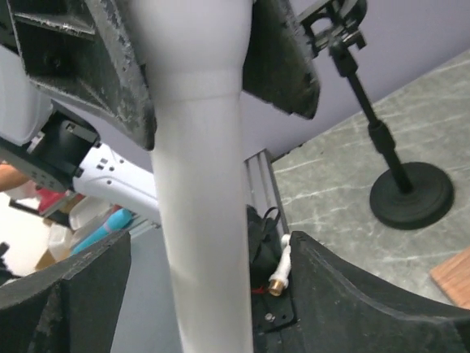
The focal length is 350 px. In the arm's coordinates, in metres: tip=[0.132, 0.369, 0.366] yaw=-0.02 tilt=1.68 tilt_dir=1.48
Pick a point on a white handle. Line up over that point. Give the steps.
White handle: pixel (204, 203)
Where the gripper would land: (208, 237)
Error right in the image ≈ 0.015 m
Error up in the image ≈ -0.008 m (measured in the arm's xy plane; from this camera angle, the point appears above the landing spot)
Image right, in the arm's axes = (cos(yaw), sin(yaw)) = (cos(-0.02), sin(-0.02)) = (1.000, -0.020)
Image up, in the arm's axes = (-sin(yaw), cos(yaw)) = (0.020, 1.000)
Move = error right × image right + error up × image up = 0.015 × (1.000, -0.020) + (-0.008) × (0.020, 1.000) = (0.015, -0.008) m
New position = tip + move = (0.132, 0.369) + (0.015, -0.008) = (0.147, 0.361) m
Length of the move = √(0.015² + (-0.008)²) = 0.017 m
Already lined up (within 0.02 m)? 0.017 < 0.02, so yes
